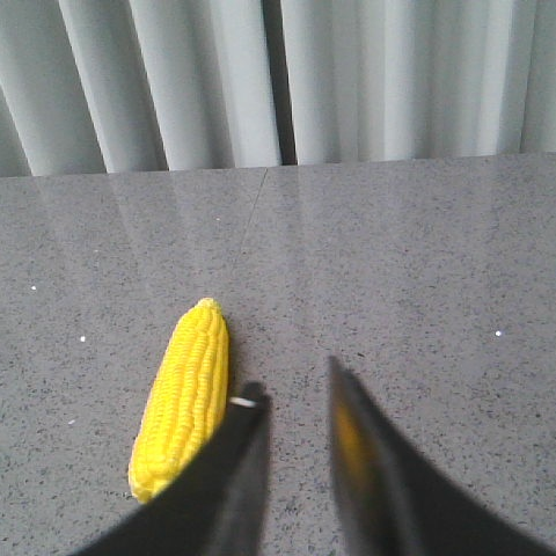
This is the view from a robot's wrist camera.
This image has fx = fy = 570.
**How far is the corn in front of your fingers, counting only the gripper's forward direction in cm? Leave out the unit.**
19.2

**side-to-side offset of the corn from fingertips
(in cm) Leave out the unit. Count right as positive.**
-6.8

